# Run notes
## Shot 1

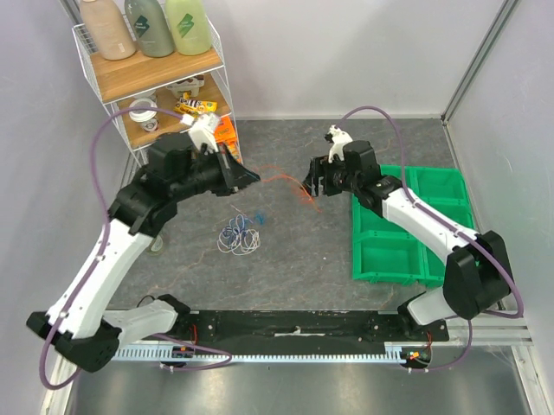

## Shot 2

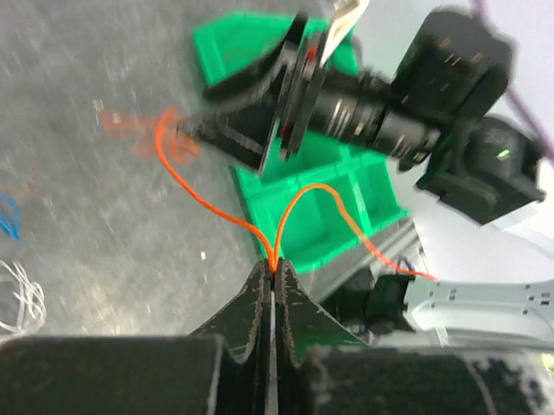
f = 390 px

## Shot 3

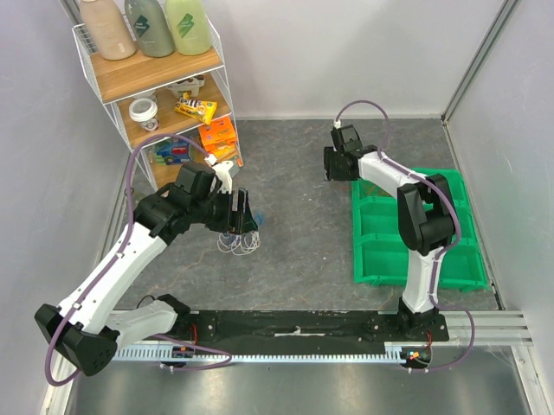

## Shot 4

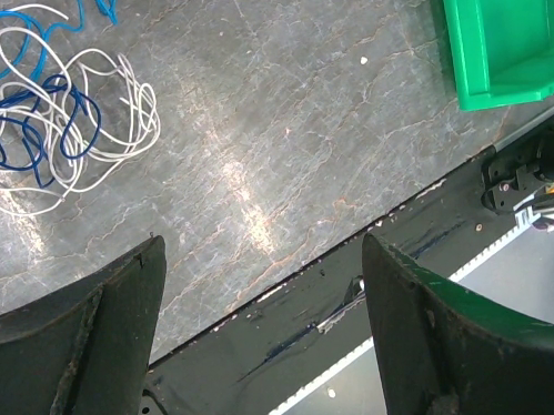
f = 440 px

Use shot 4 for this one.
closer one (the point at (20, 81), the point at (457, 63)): point at (20, 81)
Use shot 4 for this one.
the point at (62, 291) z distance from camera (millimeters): 96
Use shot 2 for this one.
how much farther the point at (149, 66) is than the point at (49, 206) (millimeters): 103
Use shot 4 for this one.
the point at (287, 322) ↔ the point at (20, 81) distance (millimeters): 299
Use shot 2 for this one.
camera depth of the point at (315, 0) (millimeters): 772
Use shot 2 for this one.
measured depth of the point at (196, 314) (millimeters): 502
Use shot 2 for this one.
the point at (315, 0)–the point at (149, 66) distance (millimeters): 416
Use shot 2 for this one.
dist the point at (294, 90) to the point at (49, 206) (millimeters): 301
